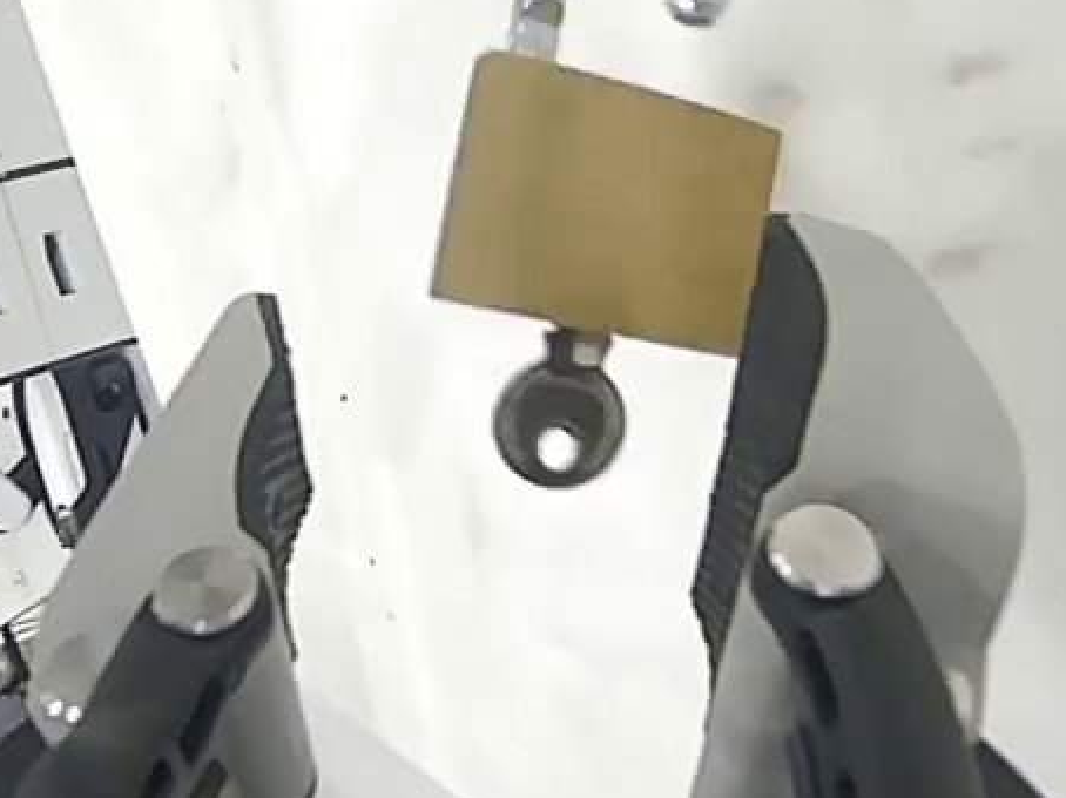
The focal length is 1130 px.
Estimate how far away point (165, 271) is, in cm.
45.8
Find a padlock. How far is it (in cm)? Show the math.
Position in the image: (606, 210)
Edge pixels: (476, 69), (757, 122)
Apparent size = sqrt((757 - 476)^2 + (122 - 69)^2) = 286 px
Physical size ≈ 3.5 cm
Distance from the camera = focal length * physical size / apparent size = 1130 * 3.5 / 286 = 13.8 cm
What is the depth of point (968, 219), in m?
0.136
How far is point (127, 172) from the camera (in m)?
0.454
